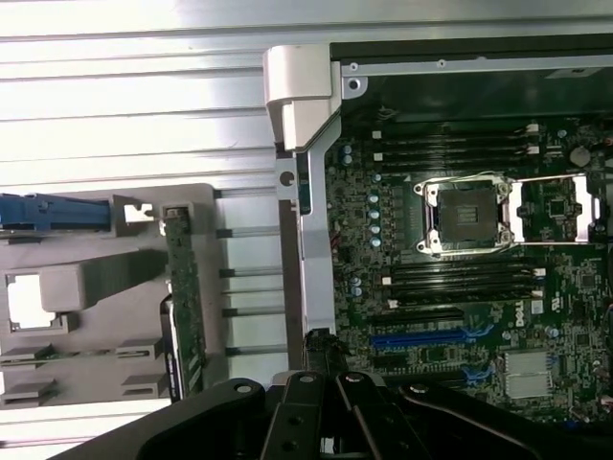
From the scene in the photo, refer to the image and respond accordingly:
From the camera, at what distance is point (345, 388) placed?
10.4 cm

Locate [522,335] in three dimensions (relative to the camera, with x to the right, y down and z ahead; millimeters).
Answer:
(215, 101, 370)

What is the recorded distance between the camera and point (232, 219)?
0.380 metres

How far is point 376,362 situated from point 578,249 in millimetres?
229

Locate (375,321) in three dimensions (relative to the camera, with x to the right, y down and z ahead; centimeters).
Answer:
(6.8, 8.4, 36.4)

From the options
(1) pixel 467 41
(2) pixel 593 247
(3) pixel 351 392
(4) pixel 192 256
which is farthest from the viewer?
(2) pixel 593 247

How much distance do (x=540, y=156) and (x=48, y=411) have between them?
1.815ft

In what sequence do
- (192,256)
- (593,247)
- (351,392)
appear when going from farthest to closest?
(593,247)
(192,256)
(351,392)

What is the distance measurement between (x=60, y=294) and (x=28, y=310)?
0.170 meters

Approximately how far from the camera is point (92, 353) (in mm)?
360

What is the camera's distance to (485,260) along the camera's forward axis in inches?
14.35

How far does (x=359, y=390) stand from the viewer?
0.336 ft

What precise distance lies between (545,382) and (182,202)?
38.9 centimetres

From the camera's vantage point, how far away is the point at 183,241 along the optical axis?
32.1 centimetres

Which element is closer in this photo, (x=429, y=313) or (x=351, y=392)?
(x=351, y=392)

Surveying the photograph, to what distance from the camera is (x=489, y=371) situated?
35.8 centimetres

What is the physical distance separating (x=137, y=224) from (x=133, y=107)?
0.116 metres

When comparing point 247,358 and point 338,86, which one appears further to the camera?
point 247,358

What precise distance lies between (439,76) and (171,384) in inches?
11.59

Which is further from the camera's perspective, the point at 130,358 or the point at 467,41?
the point at 130,358

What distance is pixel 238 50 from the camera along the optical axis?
372 millimetres

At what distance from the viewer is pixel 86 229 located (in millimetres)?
302

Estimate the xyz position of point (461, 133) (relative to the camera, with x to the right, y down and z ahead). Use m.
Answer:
(0.149, -0.096, 0.359)
